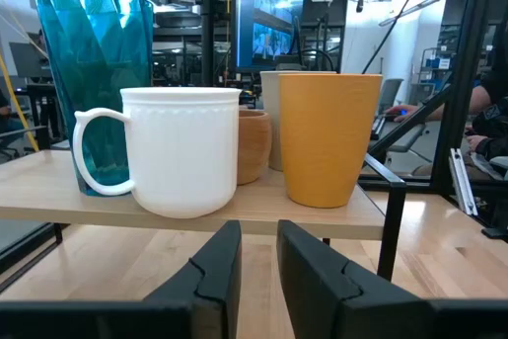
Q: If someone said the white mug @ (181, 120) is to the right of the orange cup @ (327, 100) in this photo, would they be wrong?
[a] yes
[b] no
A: [a]
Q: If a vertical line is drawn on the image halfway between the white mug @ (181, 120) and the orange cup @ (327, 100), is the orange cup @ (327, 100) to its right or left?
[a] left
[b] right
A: [b]
